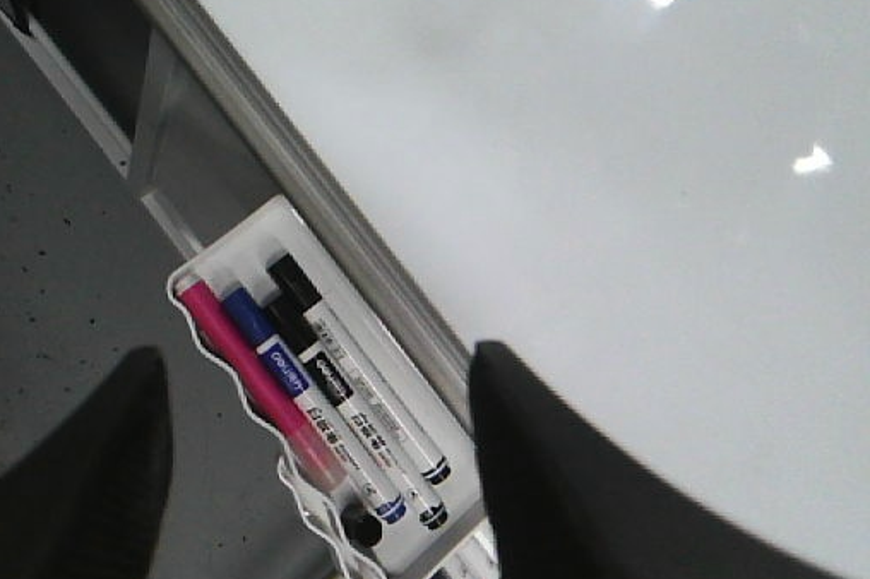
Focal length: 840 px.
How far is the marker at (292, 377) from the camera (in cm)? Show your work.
Physical span ≈ 14.2 cm
Edges: (229, 295), (398, 517)
Apparent span = √((398 - 229)² + (517 - 295)²) = 279 px
Depth = focal length × physical span / apparent span = 840 × 14.2 / 279 = 42.8 cm
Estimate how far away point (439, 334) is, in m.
0.297
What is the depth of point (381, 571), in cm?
42.4
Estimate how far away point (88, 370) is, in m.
1.031
